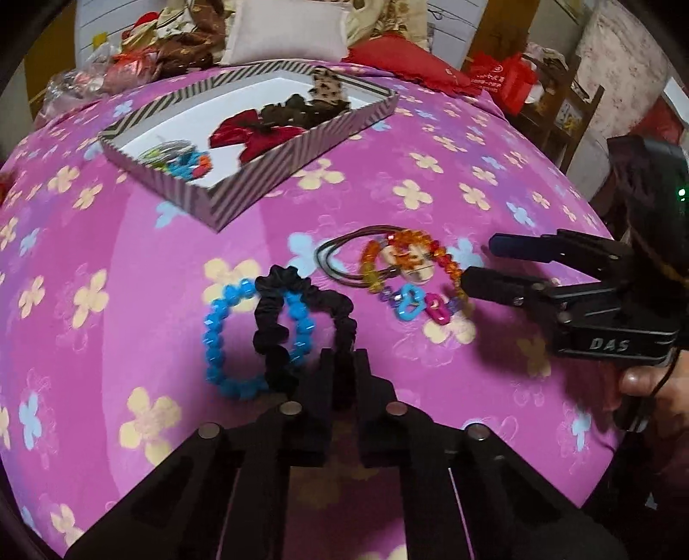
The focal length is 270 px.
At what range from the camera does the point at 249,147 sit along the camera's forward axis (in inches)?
7.47

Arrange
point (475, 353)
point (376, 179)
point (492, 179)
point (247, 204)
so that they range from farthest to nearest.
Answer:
point (492, 179) → point (376, 179) → point (247, 204) → point (475, 353)

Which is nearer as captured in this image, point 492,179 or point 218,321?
point 218,321

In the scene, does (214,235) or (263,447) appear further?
(214,235)

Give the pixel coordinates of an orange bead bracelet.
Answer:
(414,246)

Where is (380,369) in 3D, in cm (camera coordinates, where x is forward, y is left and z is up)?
(13.1, -1.8, -4.1)

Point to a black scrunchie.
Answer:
(270, 310)

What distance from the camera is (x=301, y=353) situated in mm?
121

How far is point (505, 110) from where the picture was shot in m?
0.79

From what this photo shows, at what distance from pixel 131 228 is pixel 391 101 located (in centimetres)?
33.1

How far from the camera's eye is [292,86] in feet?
1.05

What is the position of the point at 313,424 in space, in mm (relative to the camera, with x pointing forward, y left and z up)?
(76, 10, -43)

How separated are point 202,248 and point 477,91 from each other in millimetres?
854

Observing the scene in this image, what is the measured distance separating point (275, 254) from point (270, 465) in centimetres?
12.3

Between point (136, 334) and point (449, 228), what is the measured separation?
234 mm

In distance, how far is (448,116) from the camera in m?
0.40

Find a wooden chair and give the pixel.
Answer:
(556, 108)

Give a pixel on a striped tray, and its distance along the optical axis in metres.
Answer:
[302, 147], 0.183 metres

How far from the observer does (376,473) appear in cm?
10.3

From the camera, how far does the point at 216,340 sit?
0.12 meters

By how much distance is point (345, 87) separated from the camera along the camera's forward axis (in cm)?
32.2

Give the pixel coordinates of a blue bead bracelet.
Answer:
(224, 345)
